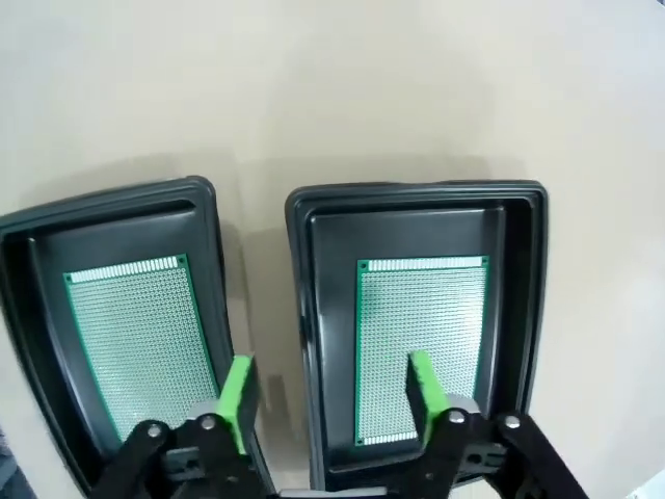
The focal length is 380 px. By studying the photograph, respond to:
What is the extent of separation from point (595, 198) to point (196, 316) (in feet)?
0.889

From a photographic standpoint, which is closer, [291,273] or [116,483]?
[116,483]

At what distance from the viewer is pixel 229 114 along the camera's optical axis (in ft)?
0.583

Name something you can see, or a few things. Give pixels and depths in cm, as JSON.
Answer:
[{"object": "trays", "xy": [302, 271], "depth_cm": 15.9}]

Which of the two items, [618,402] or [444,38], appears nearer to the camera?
[444,38]

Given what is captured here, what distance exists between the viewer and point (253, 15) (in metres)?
0.169

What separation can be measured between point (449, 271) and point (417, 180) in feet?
0.175

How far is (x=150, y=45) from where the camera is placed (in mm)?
164

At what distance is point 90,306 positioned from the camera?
180 mm

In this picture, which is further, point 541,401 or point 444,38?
point 541,401

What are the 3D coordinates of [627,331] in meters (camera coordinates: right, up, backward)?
(0.251, -0.066, -0.244)

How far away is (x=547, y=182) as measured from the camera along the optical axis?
21.0cm

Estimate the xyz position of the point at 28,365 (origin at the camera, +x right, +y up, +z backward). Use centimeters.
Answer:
(-17.3, -6.3, -15.5)

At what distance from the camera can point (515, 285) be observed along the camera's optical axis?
0.652ft

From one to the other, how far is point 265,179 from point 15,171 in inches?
6.25

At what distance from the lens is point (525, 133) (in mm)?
202

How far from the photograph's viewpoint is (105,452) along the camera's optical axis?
0.196 meters

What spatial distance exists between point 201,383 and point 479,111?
224mm
